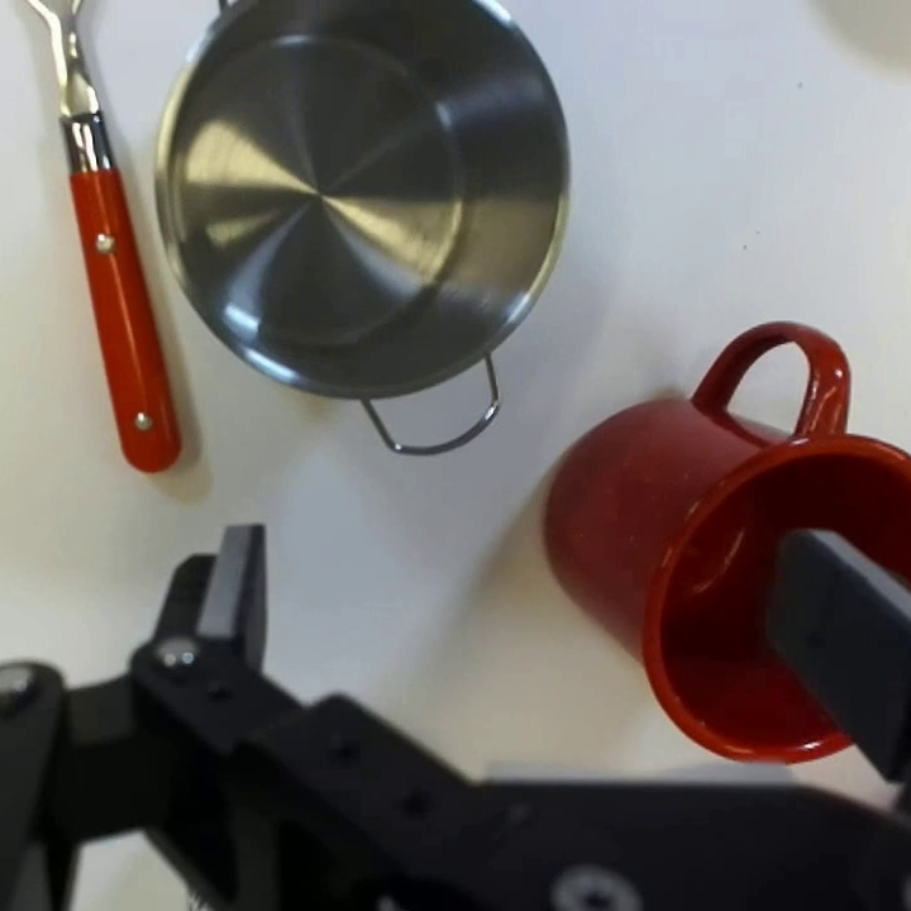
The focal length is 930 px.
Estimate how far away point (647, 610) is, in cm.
22.7
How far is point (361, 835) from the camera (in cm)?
8.2
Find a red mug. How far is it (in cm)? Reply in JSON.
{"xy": [619, 519], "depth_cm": 25.2}
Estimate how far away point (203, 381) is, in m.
0.277
